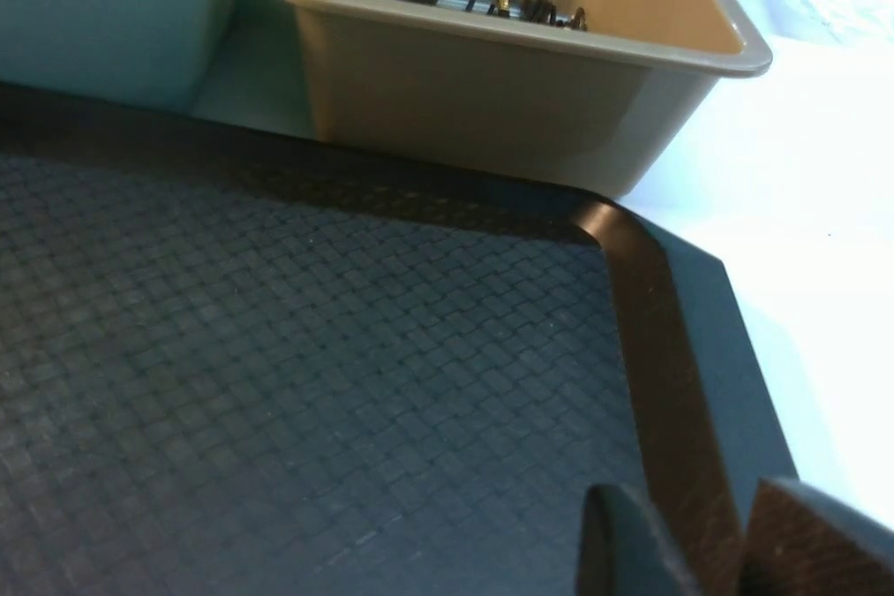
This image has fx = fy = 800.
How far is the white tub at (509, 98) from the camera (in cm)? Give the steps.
True span ~ 17.5 cm
Edges: (310, 98), (703, 98)
Span in the image = 703 - 310 = 393 px
Distance from the camera = focal length * true span / span in the image = 800 * 17.5 / 393 = 35.6 cm
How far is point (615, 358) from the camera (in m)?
0.306
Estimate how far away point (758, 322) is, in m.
0.344
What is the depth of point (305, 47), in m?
0.346
